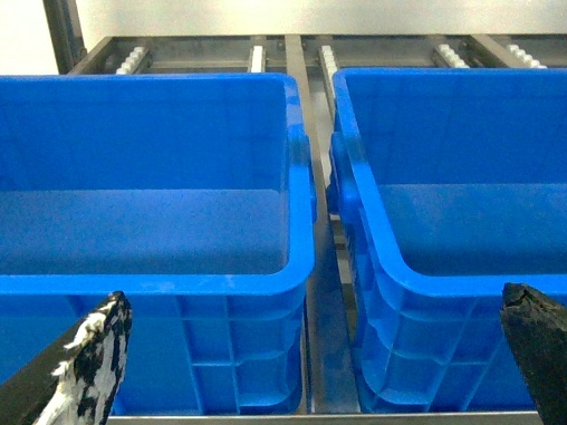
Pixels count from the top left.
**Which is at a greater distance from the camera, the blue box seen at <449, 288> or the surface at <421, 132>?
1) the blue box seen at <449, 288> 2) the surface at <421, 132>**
2

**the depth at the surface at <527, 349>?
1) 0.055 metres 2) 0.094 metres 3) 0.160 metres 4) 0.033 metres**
2

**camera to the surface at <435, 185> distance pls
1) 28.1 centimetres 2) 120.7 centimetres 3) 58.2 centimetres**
3

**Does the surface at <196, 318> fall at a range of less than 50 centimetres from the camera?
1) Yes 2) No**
1

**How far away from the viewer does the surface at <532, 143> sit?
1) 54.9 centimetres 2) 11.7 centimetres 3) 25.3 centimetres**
1

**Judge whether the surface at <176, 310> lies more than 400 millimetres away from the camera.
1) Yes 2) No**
2

